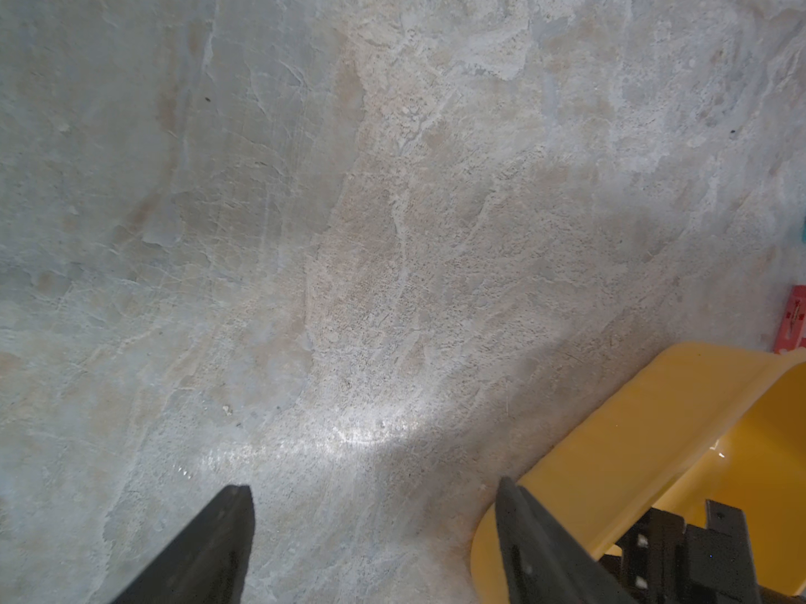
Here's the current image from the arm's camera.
Query: Along the line the hand is pointing, how far ahead of the fingertips does the red clothespin near (796, 335) lie?
A) 0.051 meters
B) 0.183 meters
C) 0.120 meters
D) 0.078 meters
Result: B) 0.183 meters
Query: lateral offset of the red clothespin near (796, 335) from the gripper fingers?
A) 0.331 meters left
B) 0.331 meters right
Result: B) 0.331 meters right
